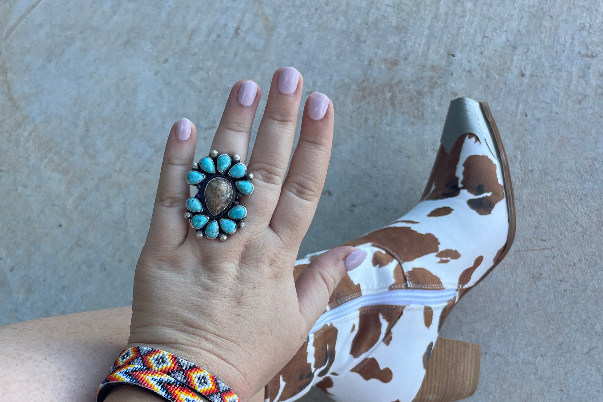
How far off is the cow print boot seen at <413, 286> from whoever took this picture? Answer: ~63.5 centimetres
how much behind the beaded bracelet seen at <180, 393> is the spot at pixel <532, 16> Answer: ~33.5 centimetres
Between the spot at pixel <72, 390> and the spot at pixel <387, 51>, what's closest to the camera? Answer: The spot at pixel <72, 390>
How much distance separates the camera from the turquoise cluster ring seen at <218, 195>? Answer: ~46.6 centimetres
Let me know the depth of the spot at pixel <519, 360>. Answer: ~68.1 centimetres
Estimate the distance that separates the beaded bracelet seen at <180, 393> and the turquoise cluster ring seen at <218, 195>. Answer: ~10.4 centimetres
